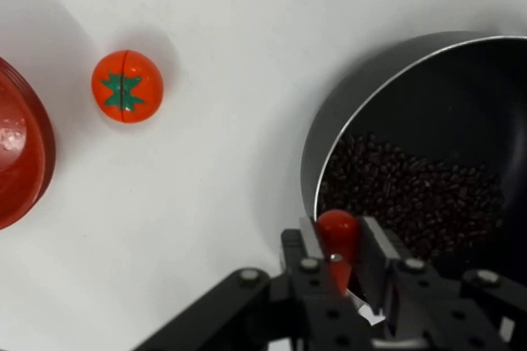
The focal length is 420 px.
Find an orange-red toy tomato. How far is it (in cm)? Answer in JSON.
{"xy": [127, 86], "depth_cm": 33.3}
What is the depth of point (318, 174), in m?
0.32
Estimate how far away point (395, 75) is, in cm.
28.9
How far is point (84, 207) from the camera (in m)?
0.43
